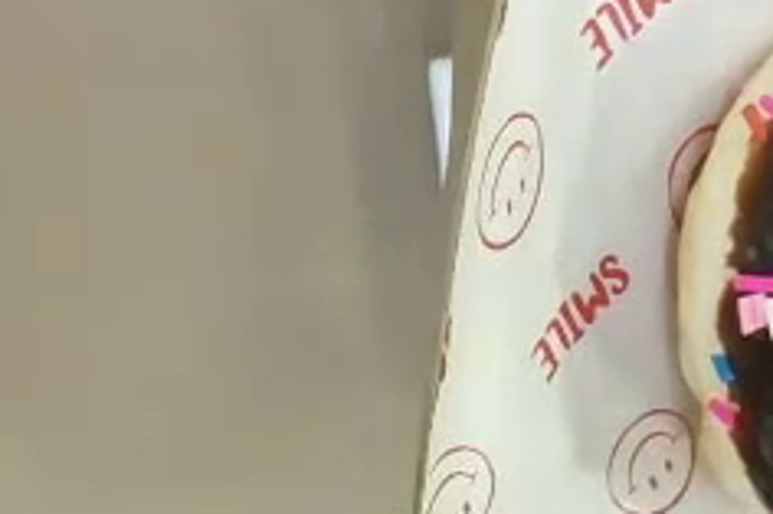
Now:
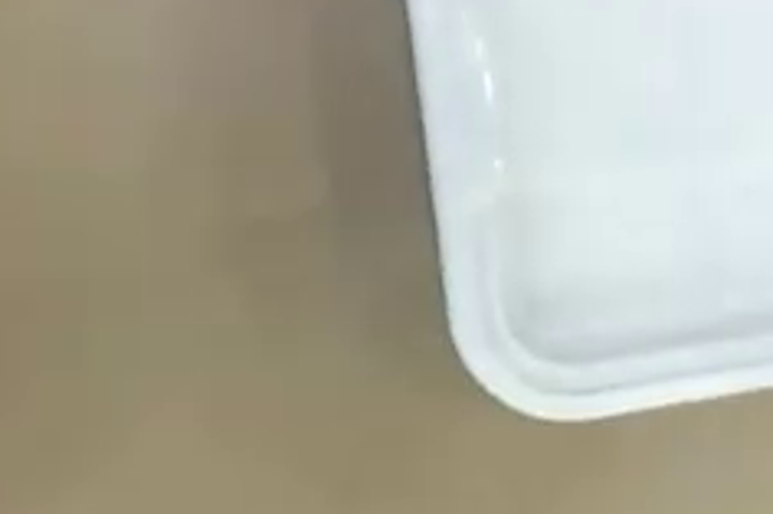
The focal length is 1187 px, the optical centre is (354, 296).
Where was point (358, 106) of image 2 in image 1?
[392, 210]
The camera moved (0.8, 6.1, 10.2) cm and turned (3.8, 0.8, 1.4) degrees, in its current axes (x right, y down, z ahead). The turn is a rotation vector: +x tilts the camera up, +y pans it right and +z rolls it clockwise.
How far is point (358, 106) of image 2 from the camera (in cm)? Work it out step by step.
In image 1: (392, 210)
Lens distortion: small
Corrected for the turn = (392, 210) rotated by (-3.8, -0.8, -1.4) degrees = (374, 288)
Parallax in y = 288 − 106 = 182 px
Pixels from centre = 288 − 296 = -8 px
Depth = (focal length × move down − pixels from centre × move ahead) / parallax = (1187 × 6.1 − (-8) × 10.2) / 182 = (7240.7 − (-81.6)) / 182 = 7322.3 / 182 = 40.2 cm
